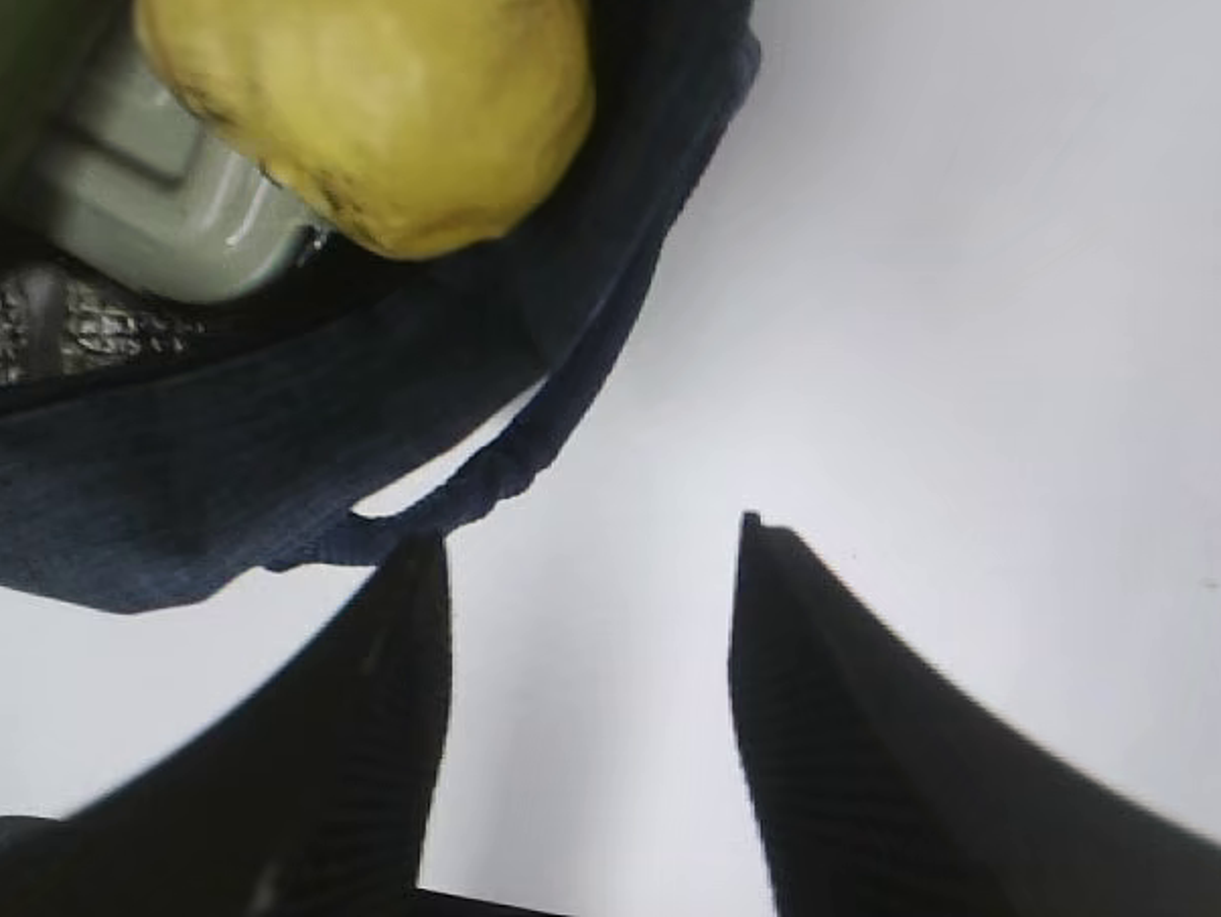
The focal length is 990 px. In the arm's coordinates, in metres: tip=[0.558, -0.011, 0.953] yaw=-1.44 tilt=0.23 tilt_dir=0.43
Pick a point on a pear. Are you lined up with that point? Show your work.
Pear: at (372, 88)
Spot straight below the gripper: (621, 365)
Gap right in the picture ≈ -0.034 m
Gap up in the picture ≈ 0.064 m
Picture right, in the arm's axes = (cos(yaw), sin(yaw)) = (cos(-1.44), sin(-1.44)) = (0.130, -0.991)
Picture up, in the arm's axes = (-sin(yaw), cos(yaw)) = (0.991, 0.130)
Move = gap right × picture right + gap up × picture up = -0.034 × (0.130, -0.991) + 0.064 × (0.991, 0.130) = (0.059, 0.042) m
Goal = tip + move = (0.558, -0.011) + (0.059, 0.042) = (0.617, 0.031) m
Distance to move = √(0.059² + 0.042²) = 0.072 m
Lined up (within 0.02 m)? 0.072 ≥ 0.02, so no
